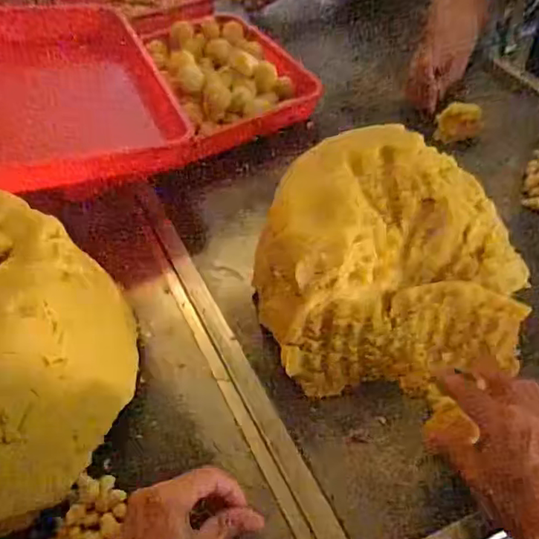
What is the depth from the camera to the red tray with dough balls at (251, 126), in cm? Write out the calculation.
Edge pixels: (222, 13), (221, 153)
Actual size across the line of sight ≈ 20.8 cm
Size in the image = √((222 - 221)² + (153 - 13)²) = 140 px
Focal length ≈ 570 px
Depth = focal length × actual size / size in the image = 570 × 20.8 / 140 = 84.7 cm
